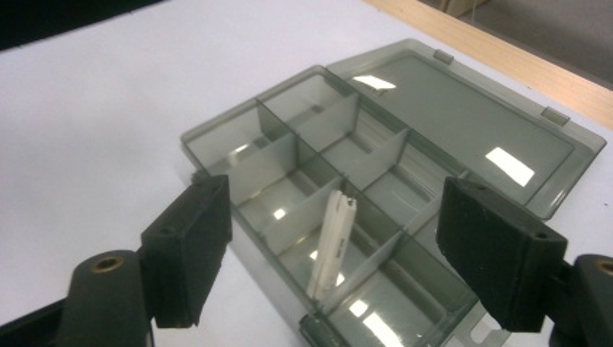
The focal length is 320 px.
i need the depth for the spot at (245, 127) 249 mm
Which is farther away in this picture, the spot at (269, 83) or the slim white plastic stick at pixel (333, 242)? The spot at (269, 83)
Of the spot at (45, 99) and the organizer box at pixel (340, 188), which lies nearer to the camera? The organizer box at pixel (340, 188)
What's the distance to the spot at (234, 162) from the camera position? 253 mm
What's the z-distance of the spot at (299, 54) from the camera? 343 mm
